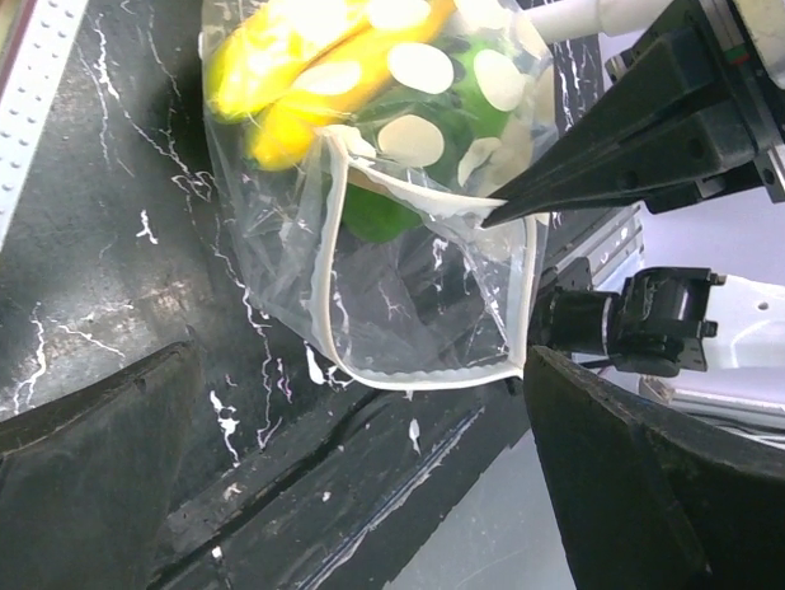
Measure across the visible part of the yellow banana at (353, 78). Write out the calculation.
Actual size ≈ 2.6 cm
Opposite edges: (330, 51), (371, 98)
Size in the image = √((371 - 330)² + (98 - 51)²) = 62 px
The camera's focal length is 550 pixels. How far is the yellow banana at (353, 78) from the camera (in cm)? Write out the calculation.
Depth = focal length · actual size / size in the image = 550 · 2.6 / 62 = 23.1 cm
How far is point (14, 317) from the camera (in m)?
0.212
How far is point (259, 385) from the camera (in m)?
0.299
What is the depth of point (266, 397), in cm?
30.3
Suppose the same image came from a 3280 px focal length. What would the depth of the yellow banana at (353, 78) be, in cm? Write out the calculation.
Depth = focal length · actual size / size in the image = 3280 · 2.6 / 62 = 137.5 cm
